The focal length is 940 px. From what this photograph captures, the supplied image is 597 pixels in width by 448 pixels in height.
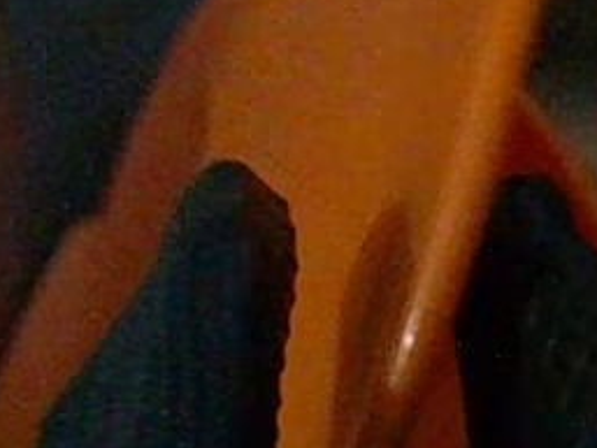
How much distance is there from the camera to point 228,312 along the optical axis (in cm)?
7.3

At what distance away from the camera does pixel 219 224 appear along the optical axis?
8.2cm

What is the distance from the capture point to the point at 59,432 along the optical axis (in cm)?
6.7

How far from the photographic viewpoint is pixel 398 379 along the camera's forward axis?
0.08 metres

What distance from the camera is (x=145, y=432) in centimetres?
6.4

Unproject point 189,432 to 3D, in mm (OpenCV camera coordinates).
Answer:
(-7, 14, 64)

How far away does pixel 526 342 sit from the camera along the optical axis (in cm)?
7.4

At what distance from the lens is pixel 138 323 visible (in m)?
0.07

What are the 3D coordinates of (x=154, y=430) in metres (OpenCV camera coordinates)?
(-0.010, 0.014, 0.064)

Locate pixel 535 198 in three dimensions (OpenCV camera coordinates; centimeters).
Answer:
(2.1, -0.2, 8.2)

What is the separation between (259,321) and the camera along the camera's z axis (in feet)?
0.24

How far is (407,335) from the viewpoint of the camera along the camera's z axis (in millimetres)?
80
